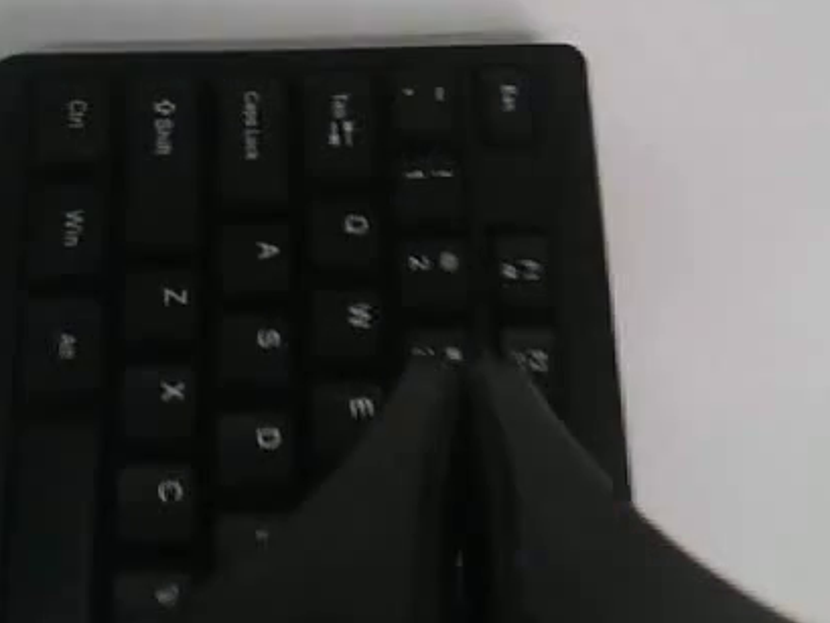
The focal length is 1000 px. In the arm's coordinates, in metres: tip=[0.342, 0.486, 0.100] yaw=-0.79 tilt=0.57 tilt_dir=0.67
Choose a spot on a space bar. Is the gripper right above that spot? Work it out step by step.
Space bar: pixel (47, 621)
Where the gripper would land: (413, 449)
Gap right in the image ≈ -0.070 m
Gap up in the image ≈ -0.031 m
Image right, in the arm's axes = (cos(yaw), sin(yaw)) = (cos(-0.79), sin(-0.79)) = (0.704, -0.710)
Image up, in the arm's axes = (-sin(yaw), cos(yaw)) = (0.710, 0.704)
Move = gap right × image right + gap up × image up = -0.070 × (0.704, -0.710) + (-0.031) × (0.710, 0.704) = (-0.071, 0.028) m
New position = tip + move = (0.342, 0.486) + (-0.071, 0.028) = (0.271, 0.514) m
Distance to move = √((-0.071)² + 0.028²) = 0.076 m
Lined up (within 0.02 m)? 0.076 ≥ 0.02, so no
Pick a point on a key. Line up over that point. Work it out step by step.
Key: pixel (155, 494)
Where the gripper would land: (413, 449)
Gap right in the image ≈ -0.052 m
Gap up in the image ≈ -0.008 m
Image right, in the arm's axes = (cos(yaw), sin(yaw)) = (cos(-0.79), sin(-0.79)) = (0.704, -0.710)
Image up, in the arm's axes = (-sin(yaw), cos(yaw)) = (0.710, 0.704)
Move = gap right × image right + gap up × image up = -0.052 × (0.704, -0.710) + (-0.008) × (0.710, 0.704) = (-0.042, 0.031) m
New position = tip + move = (0.342, 0.486) + (-0.042, 0.031) = (0.300, 0.517) m
Distance to move = √((-0.042)² + 0.031²) = 0.052 m
Already lined up (within 0.02 m)? 0.052 ≥ 0.02, so no
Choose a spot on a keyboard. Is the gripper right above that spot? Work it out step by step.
Keyboard: pixel (210, 246)
Where the gripper would land: (413, 449)
Gap right in the image ≈ -0.045 m
Gap up in the image ≈ 0.042 m
Image right, in the arm's axes = (cos(yaw), sin(yaw)) = (cos(-0.79), sin(-0.79)) = (0.704, -0.710)
Image up, in the arm's axes = (-sin(yaw), cos(yaw)) = (0.710, 0.704)
Move = gap right × image right + gap up × image up = -0.045 × (0.704, -0.710) + 0.042 × (0.710, 0.704) = (-0.002, 0.062) m
New position = tip + move = (0.342, 0.486) + (-0.002, 0.062) = (0.340, 0.548) m
Distance to move = √((-0.002)² + 0.062²) = 0.062 m
Lined up (within 0.02 m)? 0.062 ≥ 0.02, so no
